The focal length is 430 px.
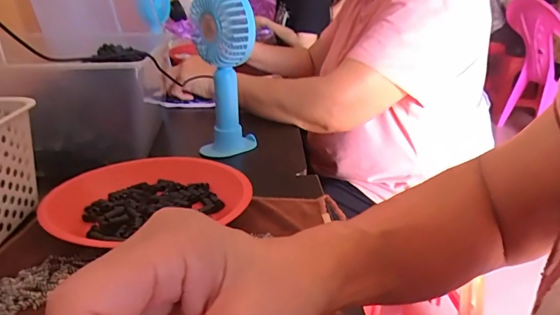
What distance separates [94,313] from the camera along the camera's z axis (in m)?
0.131

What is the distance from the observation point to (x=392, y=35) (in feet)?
2.367

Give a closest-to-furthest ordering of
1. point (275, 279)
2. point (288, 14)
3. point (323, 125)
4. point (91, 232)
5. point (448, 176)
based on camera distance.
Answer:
point (275, 279), point (448, 176), point (91, 232), point (323, 125), point (288, 14)

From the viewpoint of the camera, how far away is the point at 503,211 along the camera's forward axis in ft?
1.051

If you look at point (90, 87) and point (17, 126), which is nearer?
point (17, 126)

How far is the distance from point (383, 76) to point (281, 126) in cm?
19.1

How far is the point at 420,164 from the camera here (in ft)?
2.837

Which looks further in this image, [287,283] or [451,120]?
[451,120]

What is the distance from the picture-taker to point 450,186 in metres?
0.324

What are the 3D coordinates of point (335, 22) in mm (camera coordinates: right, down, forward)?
(137, -333, 1071)

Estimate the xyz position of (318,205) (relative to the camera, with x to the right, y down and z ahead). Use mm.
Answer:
(41, 52, 466)

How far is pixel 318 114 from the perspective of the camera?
70.9cm

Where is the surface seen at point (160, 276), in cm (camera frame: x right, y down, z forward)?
(-4.0, 4.0, 14.5)

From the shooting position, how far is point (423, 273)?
0.284 metres

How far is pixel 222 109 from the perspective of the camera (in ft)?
2.035

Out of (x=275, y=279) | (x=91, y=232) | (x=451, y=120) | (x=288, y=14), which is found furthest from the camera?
(x=288, y=14)

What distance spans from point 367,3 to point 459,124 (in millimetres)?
324

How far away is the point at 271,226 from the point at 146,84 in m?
0.514

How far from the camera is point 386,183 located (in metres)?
0.869

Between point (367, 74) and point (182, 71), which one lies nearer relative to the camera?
point (367, 74)

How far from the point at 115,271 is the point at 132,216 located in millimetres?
285

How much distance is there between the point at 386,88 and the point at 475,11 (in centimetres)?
23.3

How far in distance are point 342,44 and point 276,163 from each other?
1.210ft
